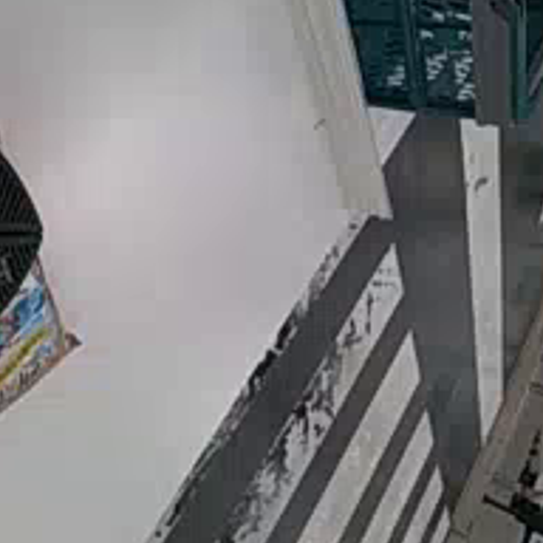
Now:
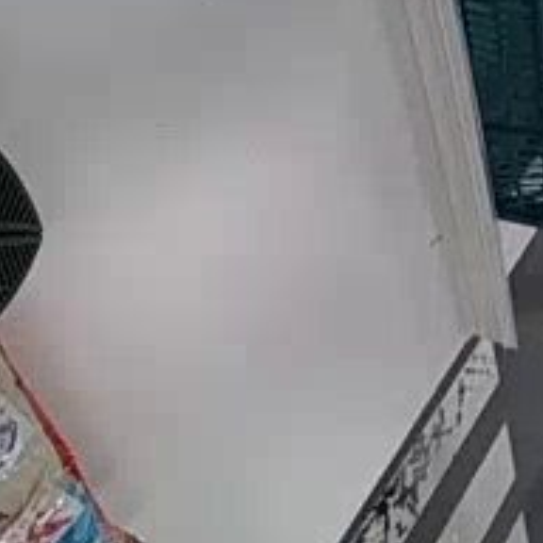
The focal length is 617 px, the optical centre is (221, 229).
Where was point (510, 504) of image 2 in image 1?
[415, 404]
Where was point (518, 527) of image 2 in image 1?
[424, 423]
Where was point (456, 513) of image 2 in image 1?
[368, 414]
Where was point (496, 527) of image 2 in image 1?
[403, 424]
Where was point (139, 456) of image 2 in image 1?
[74, 288]
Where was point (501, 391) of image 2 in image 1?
[405, 302]
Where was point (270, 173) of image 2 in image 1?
[169, 53]
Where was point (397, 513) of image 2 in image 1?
[315, 415]
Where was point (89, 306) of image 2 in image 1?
[24, 156]
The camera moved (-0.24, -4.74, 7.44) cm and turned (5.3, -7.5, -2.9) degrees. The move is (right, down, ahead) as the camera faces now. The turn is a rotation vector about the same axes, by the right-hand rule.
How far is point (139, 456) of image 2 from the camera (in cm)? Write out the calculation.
In image 1: (74, 288)
Lens distortion: small
Without the rotation = (74, 288) rotated by (-5.3, 7.5, 2.9) degrees = (152, 339)
Disparity in y = 339 − 456 = -117 px
Pixels from centre = 339 − 229 = 110 px
Depth = (focal length × move down − pixels from centre × move ahead) / disparity = (617 × (-4.74) − 110 × 7.44) / (-117) = (-2924.58 − 818.4) / (-117) = -3742.98 / (-117) = 32.0 cm
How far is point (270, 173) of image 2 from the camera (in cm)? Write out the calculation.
In image 1: (169, 53)
Lens distortion: small
Without the rotation = (169, 53) rotated by (-5.3, 7.5, 2.9) degrees = (258, 113)
Disparity in y = 113 − 173 = -60 px
Pixels from centre = 113 − 229 = -116 px
Depth = (focal length × move down − pixels from centre × move ahead) / disparity = (617 × (-4.74) − (-116) × 7.44) / (-60) = (-2924.58 − (-863.04)) / (-60) = -2061.54 / (-60) = 34.4 cm
